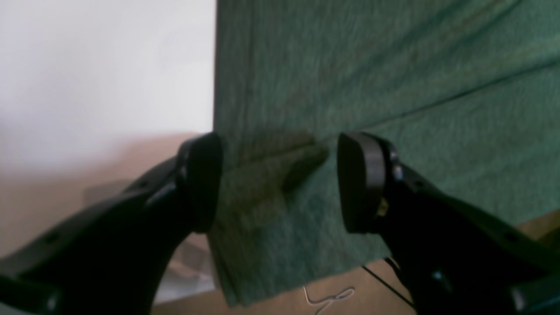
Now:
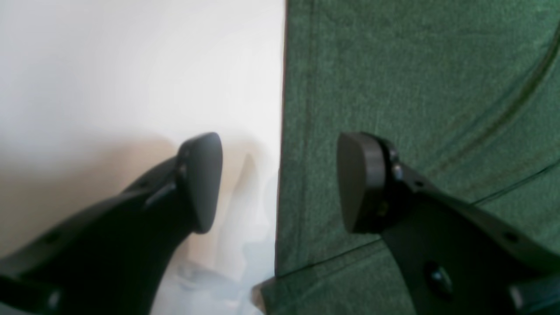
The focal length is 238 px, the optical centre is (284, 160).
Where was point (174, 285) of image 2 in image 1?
[66, 175]
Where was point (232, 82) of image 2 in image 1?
out of view
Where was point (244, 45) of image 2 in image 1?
out of view
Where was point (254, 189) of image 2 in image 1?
[179, 42]
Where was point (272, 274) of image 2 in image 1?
hidden
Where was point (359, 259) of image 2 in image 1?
[326, 154]
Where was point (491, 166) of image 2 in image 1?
[496, 51]
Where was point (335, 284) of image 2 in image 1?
[294, 185]
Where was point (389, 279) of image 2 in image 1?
hidden
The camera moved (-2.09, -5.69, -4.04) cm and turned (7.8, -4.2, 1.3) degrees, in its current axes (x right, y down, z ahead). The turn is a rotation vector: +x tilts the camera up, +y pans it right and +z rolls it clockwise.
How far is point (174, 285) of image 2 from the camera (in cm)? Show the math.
Same point in image 1: (66, 175)
Lens distortion: small
With the camera's turn undone = (66, 175) rotated by (-7.8, 4.2, -1.3) degrees = (93, 211)
Shift in x = 93 - 174 = -81 px
Pixels from centre = 93 - 284 = -191 px
Depth = (focal length * move right - pixels from centre * move ahead) / shift = (238 * (-2.09) - (-191) * (-4.04)) / (-81) = (-497.42 - 771.64) / (-81) = -1269.06 / (-81) = 15.7 cm
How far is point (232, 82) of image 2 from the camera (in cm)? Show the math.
Same point in image 1: out of view, so can't triangulate
Depth by eye: about 15.2 cm
